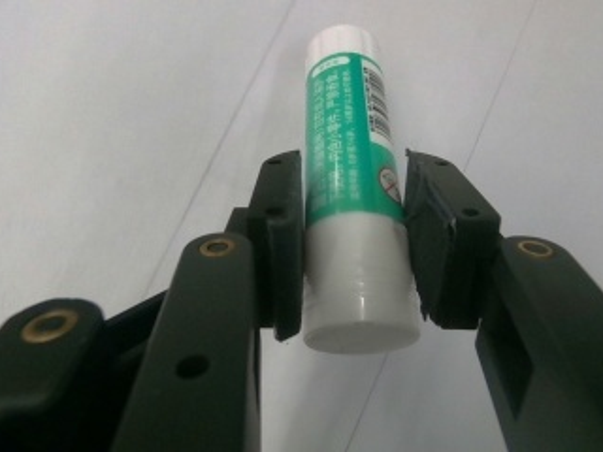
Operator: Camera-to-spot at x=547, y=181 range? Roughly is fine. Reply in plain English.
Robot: Its depth is about 0.15 m.
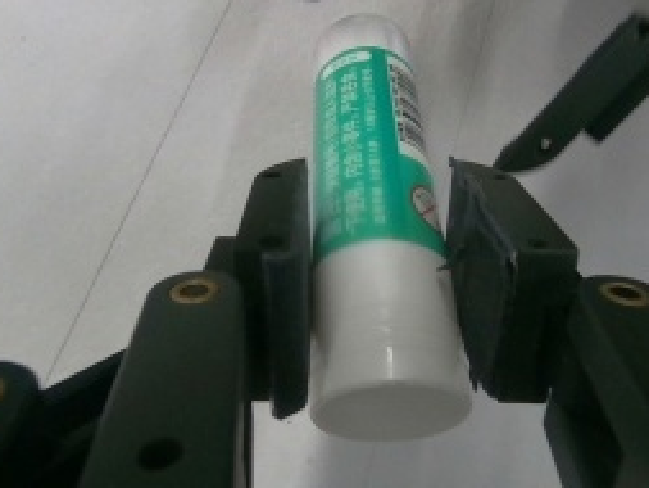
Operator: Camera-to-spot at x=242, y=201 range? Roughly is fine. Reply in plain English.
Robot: Its depth is about 0.18 m.
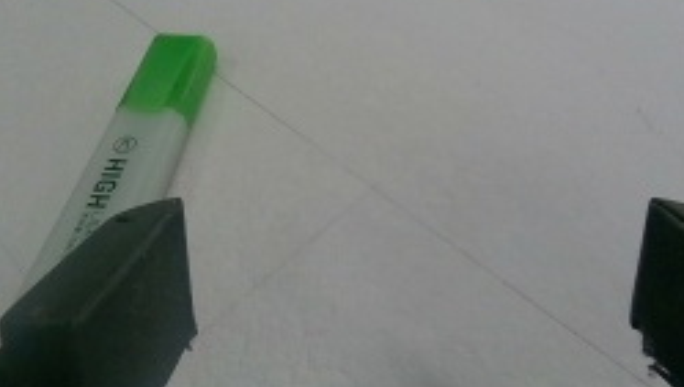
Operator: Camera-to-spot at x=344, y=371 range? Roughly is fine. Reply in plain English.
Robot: Its depth is about 0.15 m.
